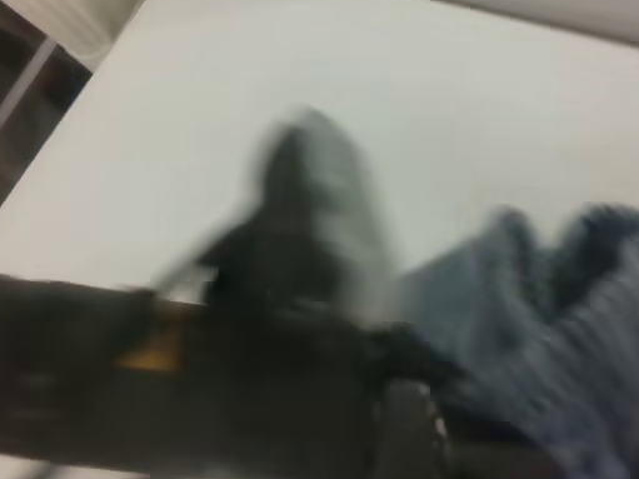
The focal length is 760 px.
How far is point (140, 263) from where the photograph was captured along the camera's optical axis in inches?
27.06

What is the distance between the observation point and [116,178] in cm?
75.8

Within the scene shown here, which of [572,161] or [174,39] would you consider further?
[174,39]

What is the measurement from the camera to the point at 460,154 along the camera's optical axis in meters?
0.539

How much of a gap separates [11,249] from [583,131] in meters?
0.600

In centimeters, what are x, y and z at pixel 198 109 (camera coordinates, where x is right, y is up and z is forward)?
(-11.6, 12.5, 72.6)

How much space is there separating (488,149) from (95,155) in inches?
17.36

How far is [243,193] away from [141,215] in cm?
12.3

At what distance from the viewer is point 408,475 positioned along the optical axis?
0.095 m

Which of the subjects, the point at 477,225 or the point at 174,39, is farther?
the point at 174,39

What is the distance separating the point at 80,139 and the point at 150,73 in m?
0.109

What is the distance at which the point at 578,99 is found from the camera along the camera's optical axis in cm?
50.5

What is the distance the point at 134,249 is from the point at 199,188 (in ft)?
0.281

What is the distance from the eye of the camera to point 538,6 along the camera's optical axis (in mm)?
590

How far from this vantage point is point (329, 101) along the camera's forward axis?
63.0cm

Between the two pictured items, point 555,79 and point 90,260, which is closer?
point 555,79

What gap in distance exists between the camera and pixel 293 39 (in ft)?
2.250

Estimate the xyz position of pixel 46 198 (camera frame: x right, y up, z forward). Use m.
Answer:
(-0.293, 0.045, 0.816)

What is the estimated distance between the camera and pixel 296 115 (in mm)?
647

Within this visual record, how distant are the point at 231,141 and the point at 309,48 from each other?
0.108m

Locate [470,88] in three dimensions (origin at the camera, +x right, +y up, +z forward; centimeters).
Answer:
(11.0, 11.0, 55.6)
